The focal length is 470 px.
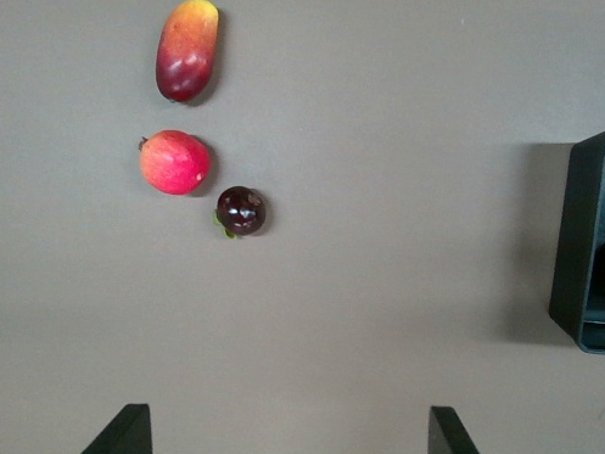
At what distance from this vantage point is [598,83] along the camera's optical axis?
21.94 inches

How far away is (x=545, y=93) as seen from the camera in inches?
22.24

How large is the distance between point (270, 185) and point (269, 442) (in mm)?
352

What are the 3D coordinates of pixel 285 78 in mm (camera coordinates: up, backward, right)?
(184, -598, -21)

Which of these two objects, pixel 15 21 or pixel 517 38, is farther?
pixel 15 21

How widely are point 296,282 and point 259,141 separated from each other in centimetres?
18.7

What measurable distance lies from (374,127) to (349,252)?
0.160 meters

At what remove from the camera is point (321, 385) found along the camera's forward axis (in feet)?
2.044

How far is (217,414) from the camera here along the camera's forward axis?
64.3cm

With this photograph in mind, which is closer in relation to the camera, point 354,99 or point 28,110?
point 354,99

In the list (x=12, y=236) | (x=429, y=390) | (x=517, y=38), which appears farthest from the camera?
(x=12, y=236)

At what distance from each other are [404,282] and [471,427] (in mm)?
217

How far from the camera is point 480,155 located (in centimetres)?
57.9

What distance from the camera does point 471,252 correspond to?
1.932 feet

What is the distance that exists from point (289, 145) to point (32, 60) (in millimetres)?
353

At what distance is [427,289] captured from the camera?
0.598 metres

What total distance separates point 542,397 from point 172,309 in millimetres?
504

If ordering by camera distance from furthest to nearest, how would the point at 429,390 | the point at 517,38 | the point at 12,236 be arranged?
the point at 12,236, the point at 429,390, the point at 517,38

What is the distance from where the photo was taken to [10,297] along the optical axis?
0.662 metres

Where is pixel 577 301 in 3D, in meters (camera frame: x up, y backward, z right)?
(-0.081, -0.499, 0.301)

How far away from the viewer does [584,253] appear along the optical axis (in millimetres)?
490

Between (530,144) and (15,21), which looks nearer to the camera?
(530,144)

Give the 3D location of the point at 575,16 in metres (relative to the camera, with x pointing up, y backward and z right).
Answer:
(0.248, -0.555, 0.322)
